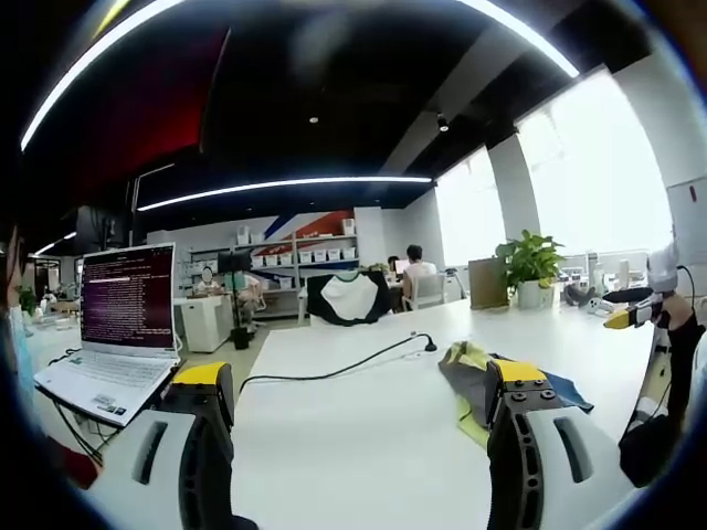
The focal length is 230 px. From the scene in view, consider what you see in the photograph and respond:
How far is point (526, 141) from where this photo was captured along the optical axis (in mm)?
2098

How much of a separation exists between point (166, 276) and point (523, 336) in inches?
38.17

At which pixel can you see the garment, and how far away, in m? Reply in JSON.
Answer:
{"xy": [470, 375], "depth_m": 0.420}

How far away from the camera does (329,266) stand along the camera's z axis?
522.5cm

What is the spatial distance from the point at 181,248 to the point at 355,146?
16.471 ft

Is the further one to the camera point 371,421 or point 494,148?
point 494,148

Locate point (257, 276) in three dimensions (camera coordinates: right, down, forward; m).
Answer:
(-2.378, 0.341, 4.964)

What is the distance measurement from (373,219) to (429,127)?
3.14 meters

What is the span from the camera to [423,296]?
2.84 meters

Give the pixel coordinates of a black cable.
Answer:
[322, 378]

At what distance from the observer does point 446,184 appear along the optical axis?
4.11 m

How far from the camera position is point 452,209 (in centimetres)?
403.5

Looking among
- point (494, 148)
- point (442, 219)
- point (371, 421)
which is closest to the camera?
point (371, 421)

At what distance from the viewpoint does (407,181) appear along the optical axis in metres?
4.69

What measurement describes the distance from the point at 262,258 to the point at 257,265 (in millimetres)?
187

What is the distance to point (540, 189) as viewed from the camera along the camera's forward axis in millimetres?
2073

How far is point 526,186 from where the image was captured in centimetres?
225.1

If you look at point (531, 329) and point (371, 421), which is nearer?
point (371, 421)

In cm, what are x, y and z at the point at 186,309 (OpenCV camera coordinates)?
(-246.3, 67.4, 252.9)

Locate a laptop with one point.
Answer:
(116,331)
